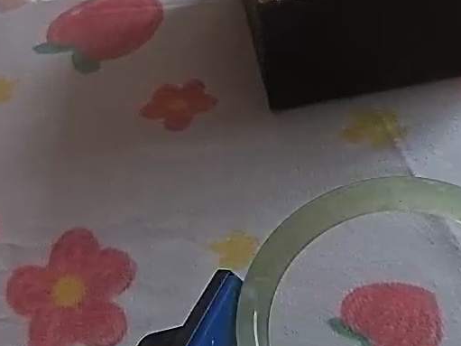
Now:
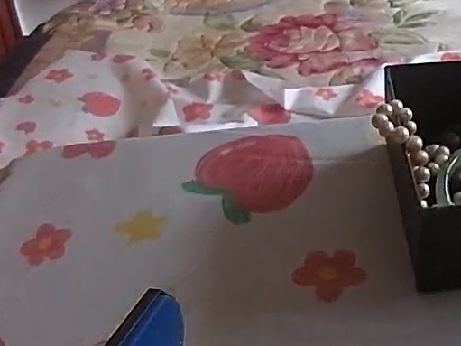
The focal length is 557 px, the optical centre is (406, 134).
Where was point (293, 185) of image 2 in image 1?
[143, 30]
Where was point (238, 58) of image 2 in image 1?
out of view
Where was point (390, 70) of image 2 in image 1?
out of view
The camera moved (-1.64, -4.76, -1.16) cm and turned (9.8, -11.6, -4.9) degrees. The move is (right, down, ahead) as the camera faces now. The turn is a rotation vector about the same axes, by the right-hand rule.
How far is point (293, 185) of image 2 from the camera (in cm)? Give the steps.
In image 1: (143, 30)
Lens distortion: too large to triangulate
Depth by eye ≈ 32.8 cm
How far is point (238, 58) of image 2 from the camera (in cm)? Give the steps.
In image 1: out of view, so can't triangulate
Depth by eye ≈ 105.6 cm
